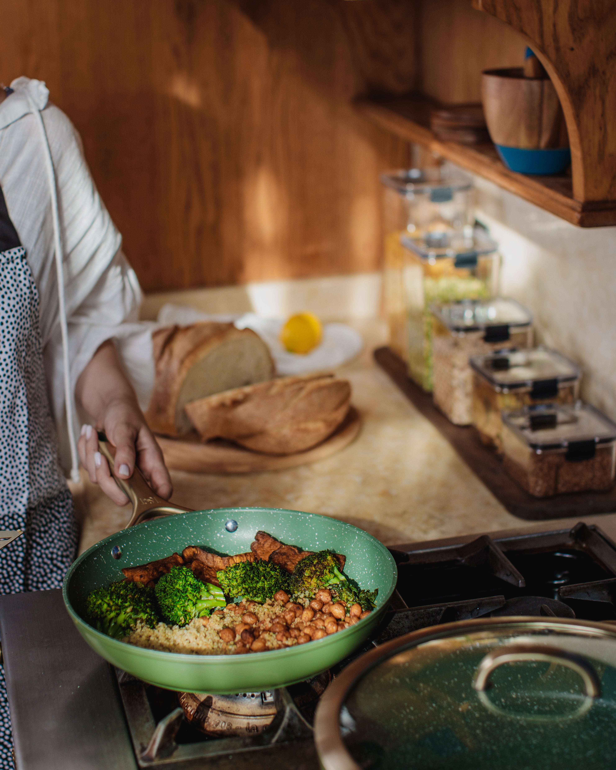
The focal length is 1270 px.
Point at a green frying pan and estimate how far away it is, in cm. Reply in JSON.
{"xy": [224, 540], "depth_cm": 102.4}
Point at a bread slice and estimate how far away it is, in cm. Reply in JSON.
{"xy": [275, 413], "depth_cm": 143.1}
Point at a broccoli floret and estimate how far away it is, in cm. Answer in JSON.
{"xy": [329, 579], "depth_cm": 95.6}
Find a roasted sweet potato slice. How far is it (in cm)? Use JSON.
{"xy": [282, 552], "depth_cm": 99.4}
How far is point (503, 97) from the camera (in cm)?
117.8
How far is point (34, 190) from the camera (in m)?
1.16
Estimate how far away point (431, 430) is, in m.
1.51
